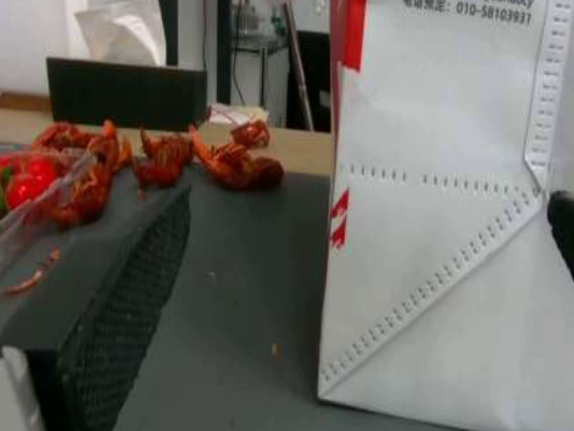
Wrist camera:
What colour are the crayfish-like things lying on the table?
They are a reddish orange.
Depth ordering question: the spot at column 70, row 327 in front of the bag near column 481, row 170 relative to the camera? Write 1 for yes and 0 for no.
1
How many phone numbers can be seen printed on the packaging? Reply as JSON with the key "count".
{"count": 1}
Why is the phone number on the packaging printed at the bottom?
It's printed at the top.
